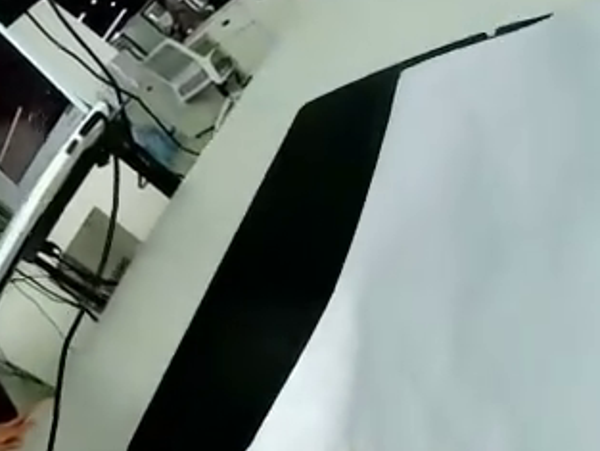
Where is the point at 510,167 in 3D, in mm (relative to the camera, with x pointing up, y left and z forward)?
(28, -92, 158)

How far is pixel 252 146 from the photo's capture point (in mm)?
390

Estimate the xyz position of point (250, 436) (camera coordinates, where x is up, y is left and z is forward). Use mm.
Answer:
(-89, 18, 154)

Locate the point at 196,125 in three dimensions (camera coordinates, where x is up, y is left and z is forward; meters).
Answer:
(0.879, 0.847, 3.353)

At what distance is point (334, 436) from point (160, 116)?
368.1 cm

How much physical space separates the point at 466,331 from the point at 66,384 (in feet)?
1.209

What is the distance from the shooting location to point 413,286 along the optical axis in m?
0.156

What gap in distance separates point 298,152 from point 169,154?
11.282 ft

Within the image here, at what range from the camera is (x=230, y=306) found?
0.761 ft

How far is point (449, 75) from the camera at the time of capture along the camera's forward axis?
9.38 inches

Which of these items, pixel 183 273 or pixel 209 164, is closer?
pixel 183 273

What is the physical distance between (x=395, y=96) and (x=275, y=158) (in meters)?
0.114

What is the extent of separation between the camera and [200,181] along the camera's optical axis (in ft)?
1.412

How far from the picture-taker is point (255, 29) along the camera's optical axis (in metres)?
2.429

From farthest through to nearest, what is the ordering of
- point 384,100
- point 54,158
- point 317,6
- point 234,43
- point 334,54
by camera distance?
point 234,43 > point 317,6 > point 334,54 > point 54,158 > point 384,100

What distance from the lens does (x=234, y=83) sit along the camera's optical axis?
10.003 ft

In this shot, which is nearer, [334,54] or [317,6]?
[334,54]

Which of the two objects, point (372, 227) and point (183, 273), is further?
point (183, 273)

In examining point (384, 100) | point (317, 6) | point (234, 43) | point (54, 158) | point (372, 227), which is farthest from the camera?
point (234, 43)

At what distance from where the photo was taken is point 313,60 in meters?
0.454

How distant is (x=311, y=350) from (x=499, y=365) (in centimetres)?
8.3

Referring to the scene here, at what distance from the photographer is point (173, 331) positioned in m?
0.257

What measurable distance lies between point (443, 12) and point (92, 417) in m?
0.451
